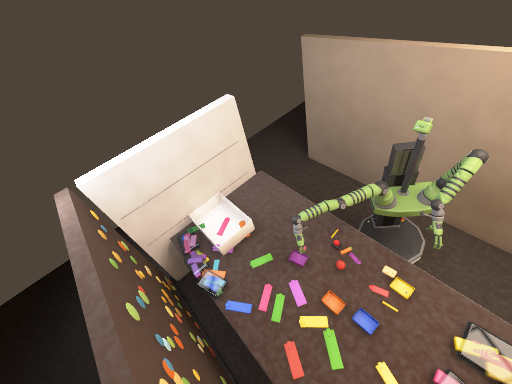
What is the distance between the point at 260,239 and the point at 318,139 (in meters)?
2.02

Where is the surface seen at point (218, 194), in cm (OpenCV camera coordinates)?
(-40.4, 2.7, 258.8)

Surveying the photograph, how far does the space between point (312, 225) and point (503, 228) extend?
1.87 m

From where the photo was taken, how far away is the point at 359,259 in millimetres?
1937

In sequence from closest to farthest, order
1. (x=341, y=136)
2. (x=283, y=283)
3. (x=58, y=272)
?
1. (x=283, y=283)
2. (x=341, y=136)
3. (x=58, y=272)

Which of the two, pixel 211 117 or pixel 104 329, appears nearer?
pixel 104 329

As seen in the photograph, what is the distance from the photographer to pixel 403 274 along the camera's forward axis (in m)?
1.79

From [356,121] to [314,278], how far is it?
1.97m

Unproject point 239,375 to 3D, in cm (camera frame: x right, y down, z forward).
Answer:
(-15.1, 168.1, 219.9)

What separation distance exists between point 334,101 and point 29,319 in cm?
471.2

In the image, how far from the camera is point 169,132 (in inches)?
80.77

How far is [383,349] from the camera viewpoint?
151.7cm

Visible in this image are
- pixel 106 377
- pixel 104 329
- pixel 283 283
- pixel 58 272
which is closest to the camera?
pixel 106 377

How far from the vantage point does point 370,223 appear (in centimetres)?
268.1

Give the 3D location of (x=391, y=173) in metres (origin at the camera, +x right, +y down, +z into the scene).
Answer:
(1.163, -0.159, 2.061)

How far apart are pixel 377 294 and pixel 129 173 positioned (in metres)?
2.13

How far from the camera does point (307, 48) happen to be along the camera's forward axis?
2.80 metres

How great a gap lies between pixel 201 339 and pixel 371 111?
2916 mm

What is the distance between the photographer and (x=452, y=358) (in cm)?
142.2

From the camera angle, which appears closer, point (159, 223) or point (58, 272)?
point (159, 223)

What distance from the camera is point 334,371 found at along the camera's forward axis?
4.901 feet

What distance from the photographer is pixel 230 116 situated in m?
2.35

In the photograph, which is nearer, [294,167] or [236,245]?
[236,245]
